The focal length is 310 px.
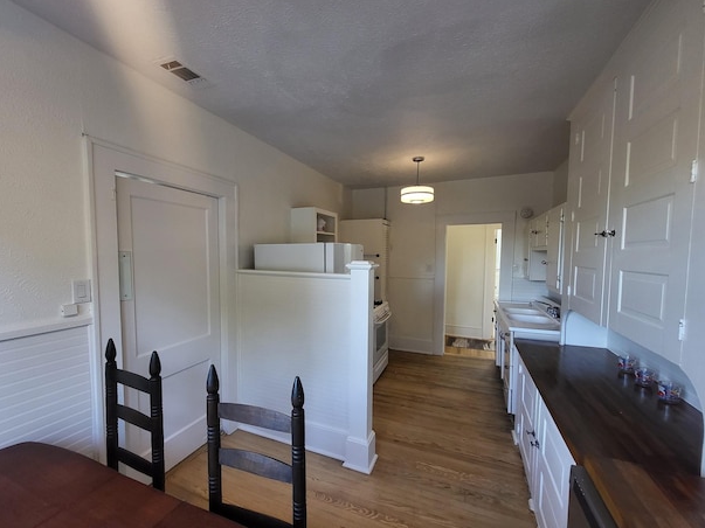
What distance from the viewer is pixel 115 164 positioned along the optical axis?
1.70m

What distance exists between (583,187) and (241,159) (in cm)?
252

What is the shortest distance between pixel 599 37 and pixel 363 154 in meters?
2.04

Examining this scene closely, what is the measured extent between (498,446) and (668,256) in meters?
1.97

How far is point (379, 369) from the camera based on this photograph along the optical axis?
3724mm

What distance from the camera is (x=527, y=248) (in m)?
3.87

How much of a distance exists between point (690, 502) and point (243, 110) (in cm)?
284

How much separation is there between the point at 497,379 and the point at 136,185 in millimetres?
4028

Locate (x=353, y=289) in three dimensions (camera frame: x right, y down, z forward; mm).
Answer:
(6, 174, 2118)

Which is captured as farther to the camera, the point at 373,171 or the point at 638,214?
the point at 373,171

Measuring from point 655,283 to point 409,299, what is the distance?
361cm

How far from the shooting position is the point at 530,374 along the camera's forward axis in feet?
5.91

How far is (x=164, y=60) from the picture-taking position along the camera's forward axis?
1660 millimetres

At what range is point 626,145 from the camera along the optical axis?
1.42m

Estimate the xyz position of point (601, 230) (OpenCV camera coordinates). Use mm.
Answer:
(1301, -173, 1619)

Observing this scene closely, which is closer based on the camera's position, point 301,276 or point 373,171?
point 301,276

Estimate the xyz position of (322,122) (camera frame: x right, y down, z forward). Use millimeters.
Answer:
(-243, -1124, 2447)

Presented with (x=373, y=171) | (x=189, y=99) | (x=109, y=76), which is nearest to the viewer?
(x=109, y=76)

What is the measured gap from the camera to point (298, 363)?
95.1 inches

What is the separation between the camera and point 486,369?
13.1 feet

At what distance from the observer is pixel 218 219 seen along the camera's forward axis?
2.47 m

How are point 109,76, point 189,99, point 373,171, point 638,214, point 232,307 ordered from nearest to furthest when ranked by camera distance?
point 638,214 → point 109,76 → point 189,99 → point 232,307 → point 373,171

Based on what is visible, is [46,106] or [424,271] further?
[424,271]
